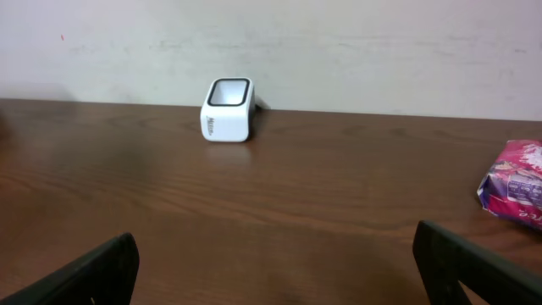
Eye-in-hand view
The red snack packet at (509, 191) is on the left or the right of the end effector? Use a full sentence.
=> The lateral correction needed for the red snack packet at (509, 191) is to the right.
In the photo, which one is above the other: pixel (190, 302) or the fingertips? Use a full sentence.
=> The fingertips appear above pixel (190, 302) in the photo.
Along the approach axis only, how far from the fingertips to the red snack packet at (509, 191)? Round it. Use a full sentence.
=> In the pointing direction, the distance still to close between the jaws and the red snack packet at (509, 191) is 19 cm.
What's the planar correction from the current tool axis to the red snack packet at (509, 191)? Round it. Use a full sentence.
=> The in-plane displacement from the gripper axis to the red snack packet at (509, 191) amounts to 27 cm to the right and 9 cm down.
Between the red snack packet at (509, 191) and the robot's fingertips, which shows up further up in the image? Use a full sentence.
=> In the image, the red snack packet at (509, 191) appears further up.
